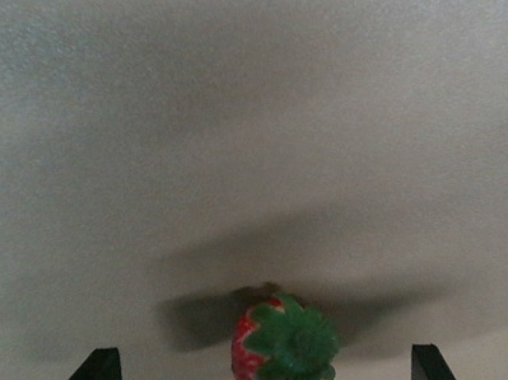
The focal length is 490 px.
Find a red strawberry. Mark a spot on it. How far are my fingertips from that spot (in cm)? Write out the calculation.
Where the fingertips would meet: pixel (267, 355), depth: about 16.4 cm
Red strawberry: pixel (284, 345), depth: about 14.5 cm
Ahead = object depth - fingertip depth = 14.5 - 16.4 = -1.9 cm
Right of the fingertips: about 0.6 cm
Down from the fingertips: about -1.0 cm
Straight-line distance = sqrt(ahead^2 + right^2 + down^2) = sqrt((-1.9)^2 + 0.6^2 + (-1.0)^2) = 2.2 cm
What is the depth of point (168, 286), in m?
0.16
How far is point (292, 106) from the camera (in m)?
0.14
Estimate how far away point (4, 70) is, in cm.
13.0
